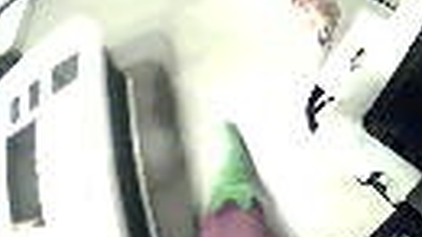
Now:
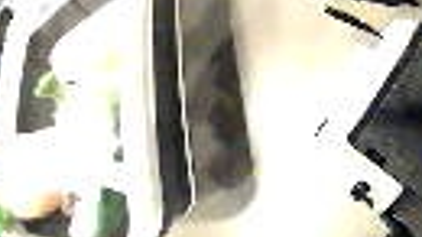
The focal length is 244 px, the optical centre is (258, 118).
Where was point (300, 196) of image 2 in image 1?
out of view
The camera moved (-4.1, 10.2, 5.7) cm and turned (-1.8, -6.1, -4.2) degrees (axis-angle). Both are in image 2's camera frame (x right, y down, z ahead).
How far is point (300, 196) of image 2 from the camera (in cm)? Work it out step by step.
In image 1: out of view, so can't triangulate
Depth ~ 21.6 cm
